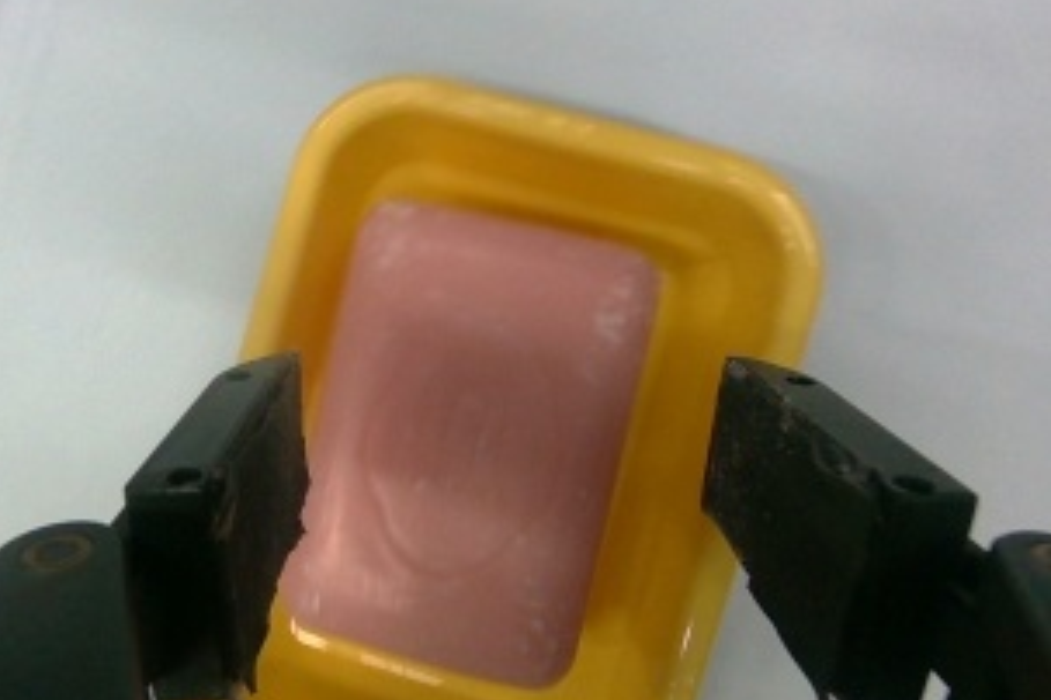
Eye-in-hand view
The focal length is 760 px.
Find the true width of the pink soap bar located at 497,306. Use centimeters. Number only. 5.0
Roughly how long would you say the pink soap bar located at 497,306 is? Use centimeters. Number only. 7.5
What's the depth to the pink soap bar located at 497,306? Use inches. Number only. 4.8
